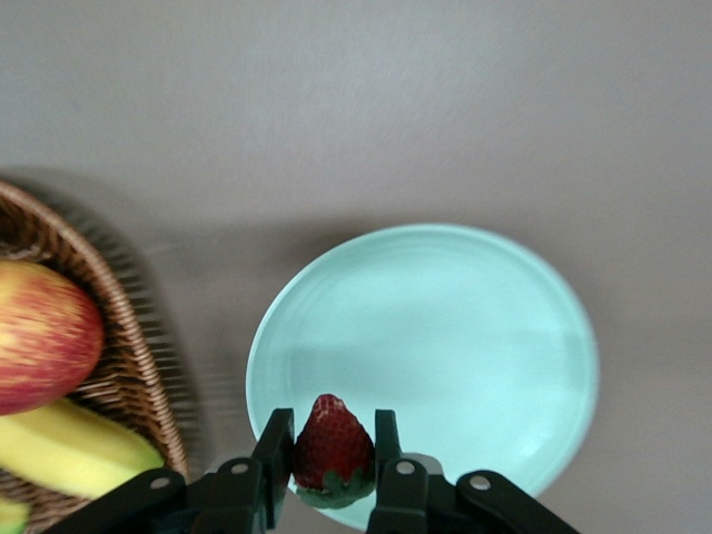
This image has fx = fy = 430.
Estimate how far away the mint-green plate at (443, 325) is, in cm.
24.2
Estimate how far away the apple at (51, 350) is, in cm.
21.0
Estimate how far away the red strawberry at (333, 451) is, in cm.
14.6
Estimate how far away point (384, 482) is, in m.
0.112
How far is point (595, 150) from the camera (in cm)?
23.5
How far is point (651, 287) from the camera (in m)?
0.256
